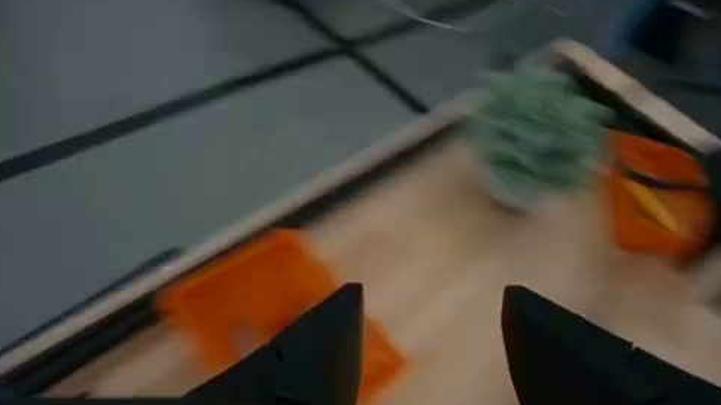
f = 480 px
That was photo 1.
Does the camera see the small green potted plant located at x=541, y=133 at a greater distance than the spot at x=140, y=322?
Yes.
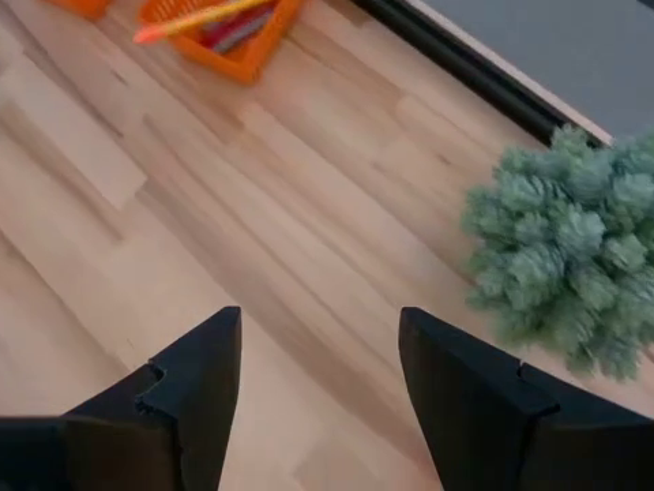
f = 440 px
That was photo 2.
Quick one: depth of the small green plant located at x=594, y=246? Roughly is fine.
0.24 m.
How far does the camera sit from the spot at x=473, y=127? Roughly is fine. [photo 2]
0.40 m.
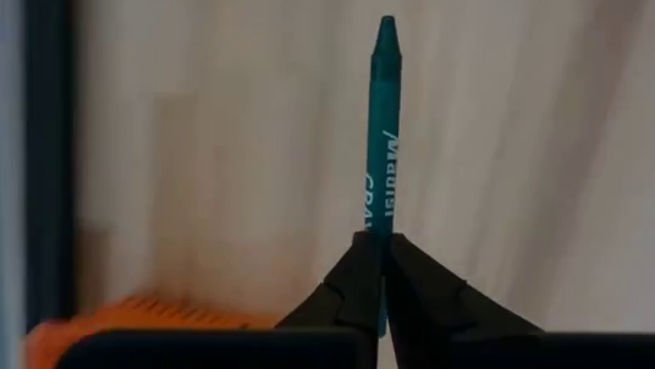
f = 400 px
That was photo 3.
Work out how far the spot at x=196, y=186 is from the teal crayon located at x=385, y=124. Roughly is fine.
0.15 m.
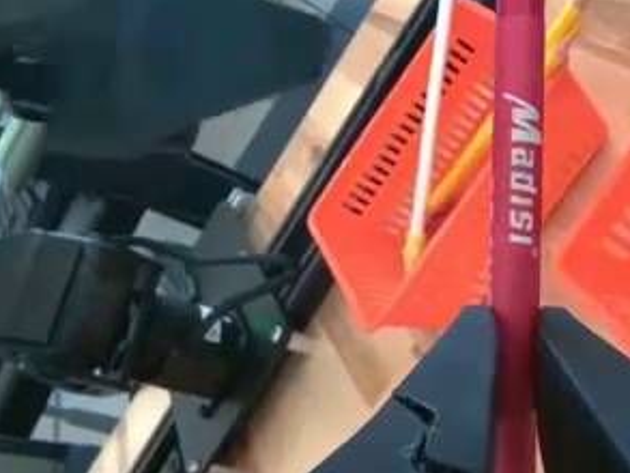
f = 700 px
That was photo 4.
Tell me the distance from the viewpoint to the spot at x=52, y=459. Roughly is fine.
1.71 m.
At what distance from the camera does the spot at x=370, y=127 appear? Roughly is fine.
0.39 m.
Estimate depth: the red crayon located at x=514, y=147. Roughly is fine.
0.10 m.
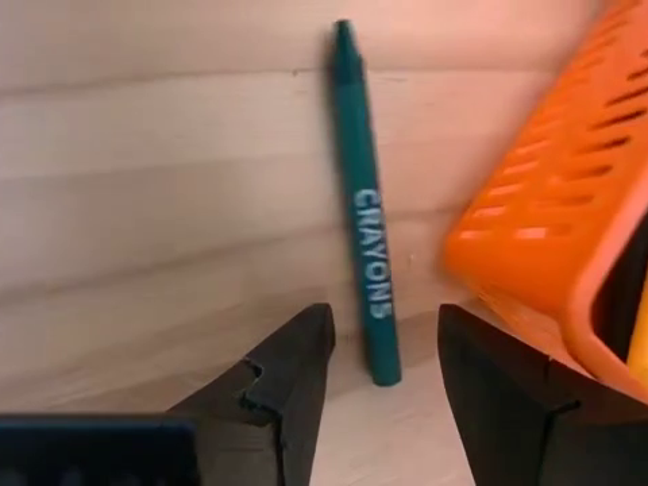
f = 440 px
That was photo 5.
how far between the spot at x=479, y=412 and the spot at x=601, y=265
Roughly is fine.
0.03 m.
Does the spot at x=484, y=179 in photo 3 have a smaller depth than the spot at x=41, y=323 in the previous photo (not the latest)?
Yes.
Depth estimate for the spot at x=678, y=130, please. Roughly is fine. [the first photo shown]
0.74 m.
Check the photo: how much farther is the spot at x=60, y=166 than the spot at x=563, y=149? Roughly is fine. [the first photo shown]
0.99 m.
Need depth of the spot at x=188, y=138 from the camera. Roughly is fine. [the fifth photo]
0.10 m.
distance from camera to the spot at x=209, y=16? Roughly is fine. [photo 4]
0.15 m.
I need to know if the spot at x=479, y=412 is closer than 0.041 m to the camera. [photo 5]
No.
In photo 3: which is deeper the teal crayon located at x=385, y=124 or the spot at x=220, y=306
The spot at x=220, y=306.
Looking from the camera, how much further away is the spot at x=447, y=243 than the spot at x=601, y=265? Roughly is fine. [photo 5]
0.05 m.
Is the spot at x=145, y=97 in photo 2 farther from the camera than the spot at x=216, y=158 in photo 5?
Yes.
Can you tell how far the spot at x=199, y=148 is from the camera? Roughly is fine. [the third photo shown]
0.21 m.
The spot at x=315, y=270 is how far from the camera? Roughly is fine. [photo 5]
0.11 m.
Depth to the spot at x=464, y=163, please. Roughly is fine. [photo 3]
0.21 m.
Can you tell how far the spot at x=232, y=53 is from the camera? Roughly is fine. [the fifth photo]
0.10 m.
